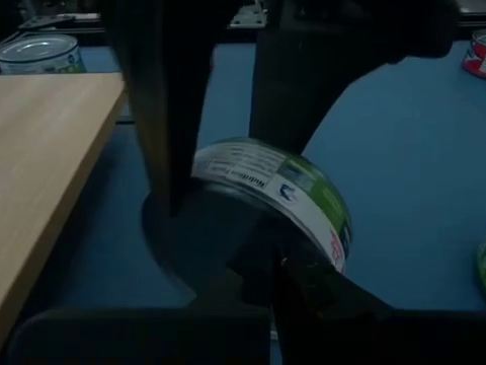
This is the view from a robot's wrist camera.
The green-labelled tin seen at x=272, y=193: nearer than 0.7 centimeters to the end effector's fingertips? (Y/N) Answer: N
